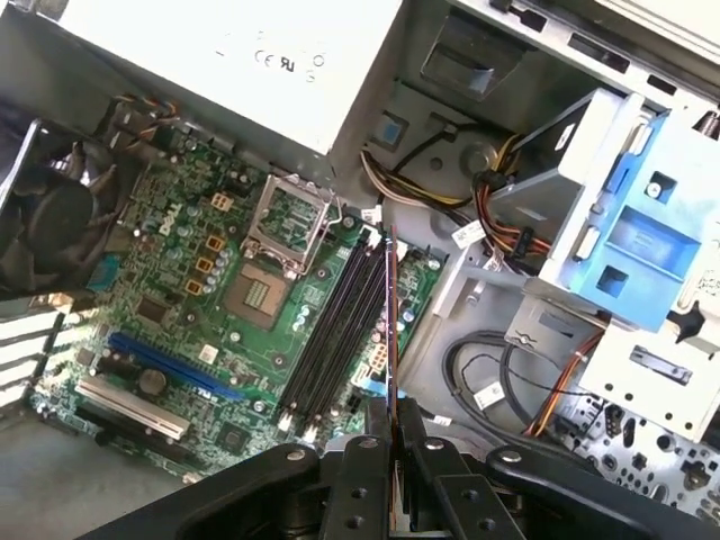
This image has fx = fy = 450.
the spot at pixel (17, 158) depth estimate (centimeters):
19.2
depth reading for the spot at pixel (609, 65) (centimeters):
18.4
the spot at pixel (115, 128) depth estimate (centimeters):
27.5
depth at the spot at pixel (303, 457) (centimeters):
10.7
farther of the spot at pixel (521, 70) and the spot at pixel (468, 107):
spot at pixel (468, 107)
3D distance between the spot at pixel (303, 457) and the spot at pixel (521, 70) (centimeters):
20.7
